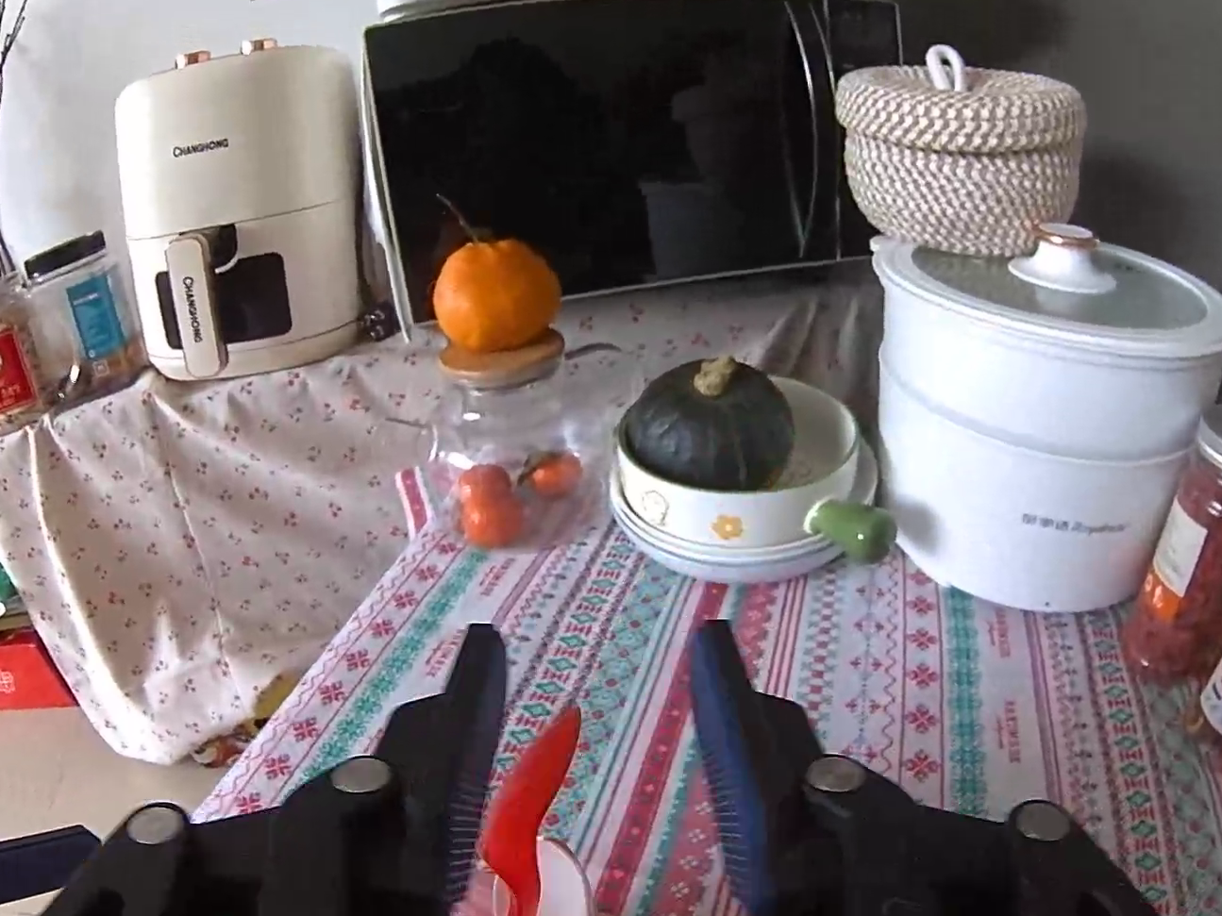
Looking at the green squash, how wide is it?
=> 0.098 m.
Guess how far the microwave is from the lens.
=> 0.514 m.
